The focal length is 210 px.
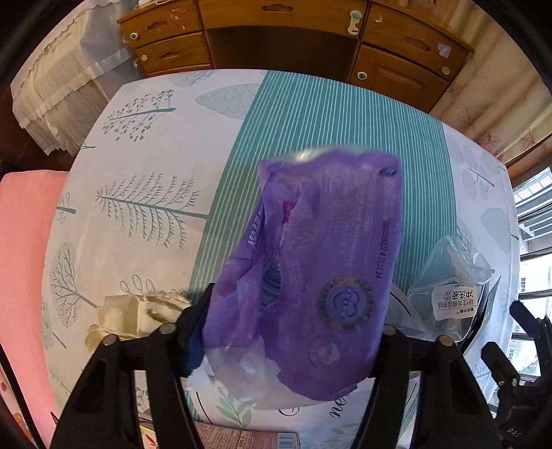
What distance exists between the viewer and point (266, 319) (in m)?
0.083

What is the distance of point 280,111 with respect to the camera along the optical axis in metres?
0.177

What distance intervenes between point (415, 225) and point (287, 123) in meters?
0.143

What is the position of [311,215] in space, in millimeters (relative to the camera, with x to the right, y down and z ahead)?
(15, -8, 90)

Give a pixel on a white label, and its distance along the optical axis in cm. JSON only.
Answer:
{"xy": [452, 290], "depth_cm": 9.8}

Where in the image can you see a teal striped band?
[311,114]

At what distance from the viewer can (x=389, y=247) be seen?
0.075 metres

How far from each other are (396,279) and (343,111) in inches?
6.40

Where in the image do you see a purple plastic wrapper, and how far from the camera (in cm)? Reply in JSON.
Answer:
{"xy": [311, 263], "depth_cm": 8.2}

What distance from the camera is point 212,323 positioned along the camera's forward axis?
8.2cm

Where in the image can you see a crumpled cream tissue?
[135, 314]

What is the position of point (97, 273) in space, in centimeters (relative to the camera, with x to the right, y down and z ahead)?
(-17.0, 3.8, 14.7)

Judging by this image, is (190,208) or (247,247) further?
(190,208)

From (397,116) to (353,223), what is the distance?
0.185 m

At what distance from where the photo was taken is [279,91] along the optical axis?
0.603 feet

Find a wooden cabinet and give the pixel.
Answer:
[283,38]

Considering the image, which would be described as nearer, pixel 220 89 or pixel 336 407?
pixel 336 407

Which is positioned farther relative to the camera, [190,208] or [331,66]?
[331,66]

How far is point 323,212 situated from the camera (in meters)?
0.089

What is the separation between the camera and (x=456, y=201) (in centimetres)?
15.6

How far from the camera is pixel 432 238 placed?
0.149m

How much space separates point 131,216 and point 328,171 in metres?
0.166
